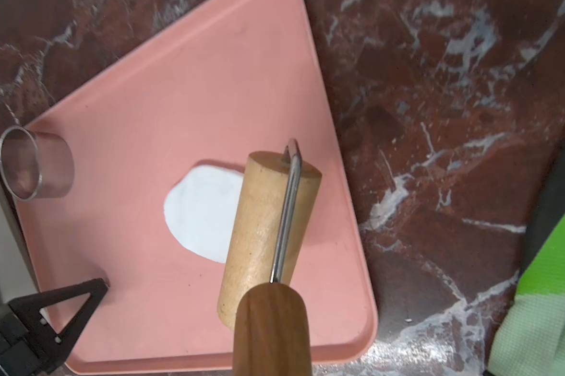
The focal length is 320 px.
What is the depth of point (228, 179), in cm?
26.5
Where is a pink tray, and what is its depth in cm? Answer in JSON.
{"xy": [211, 95], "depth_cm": 26.6}
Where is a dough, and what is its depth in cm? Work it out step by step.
Pixel: (201, 201)
Opposite edges: (191, 250), (209, 165)
Size in the image = √((209 − 191)² + (250 − 165)²) = 87 px
Real size ≈ 7.4 cm
Distance from the camera = focal length × real size ÷ size in the image = 320 × 7.4 ÷ 87 = 27.2 cm
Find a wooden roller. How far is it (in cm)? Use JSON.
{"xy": [253, 241], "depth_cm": 16.6}
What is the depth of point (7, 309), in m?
0.28
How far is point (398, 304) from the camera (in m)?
0.23
